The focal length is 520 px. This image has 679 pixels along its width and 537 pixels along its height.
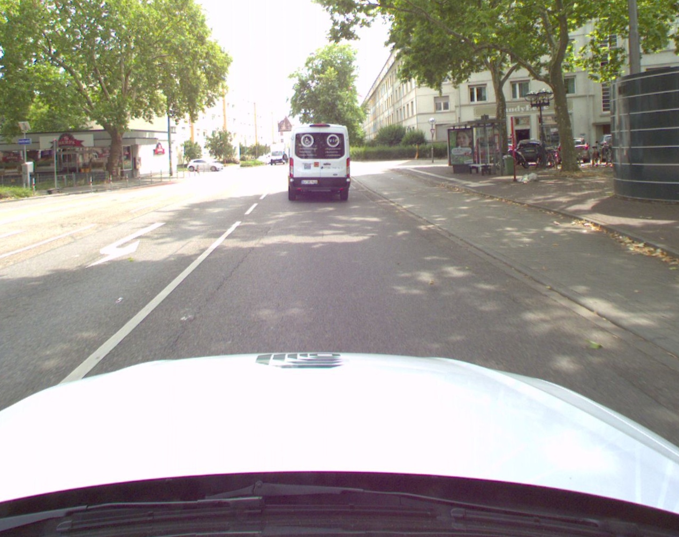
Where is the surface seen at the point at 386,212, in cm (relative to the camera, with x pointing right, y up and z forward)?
(115, 144, 1348)

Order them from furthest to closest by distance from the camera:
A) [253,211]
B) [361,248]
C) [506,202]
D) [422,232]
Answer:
[506,202] → [253,211] → [422,232] → [361,248]

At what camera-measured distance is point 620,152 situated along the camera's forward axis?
12.3 metres

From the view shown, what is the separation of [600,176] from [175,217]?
14744 millimetres

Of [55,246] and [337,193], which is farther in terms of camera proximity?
[337,193]

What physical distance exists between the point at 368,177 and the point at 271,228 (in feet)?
57.4

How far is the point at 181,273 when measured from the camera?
6.94 metres

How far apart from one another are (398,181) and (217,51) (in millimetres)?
18826

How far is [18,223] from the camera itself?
13.5m

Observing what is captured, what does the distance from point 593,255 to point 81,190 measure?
2758 cm

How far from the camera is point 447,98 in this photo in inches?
2175

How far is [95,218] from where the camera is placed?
13.8 meters

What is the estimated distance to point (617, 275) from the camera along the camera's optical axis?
21.7ft

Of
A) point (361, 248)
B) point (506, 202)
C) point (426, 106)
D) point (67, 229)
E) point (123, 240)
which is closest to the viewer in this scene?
point (361, 248)

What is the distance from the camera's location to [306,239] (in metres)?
9.60

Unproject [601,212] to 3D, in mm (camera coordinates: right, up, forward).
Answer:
(5301, 1195, 11178)

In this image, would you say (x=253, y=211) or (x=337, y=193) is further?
(x=337, y=193)

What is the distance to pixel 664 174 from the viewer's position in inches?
442

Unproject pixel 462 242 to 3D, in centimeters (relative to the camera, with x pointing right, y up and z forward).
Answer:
(203, 47, 906)

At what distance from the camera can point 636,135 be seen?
1161 centimetres

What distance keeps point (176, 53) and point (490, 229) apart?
2868 cm

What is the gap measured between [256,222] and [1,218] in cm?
886

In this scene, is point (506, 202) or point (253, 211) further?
point (506, 202)
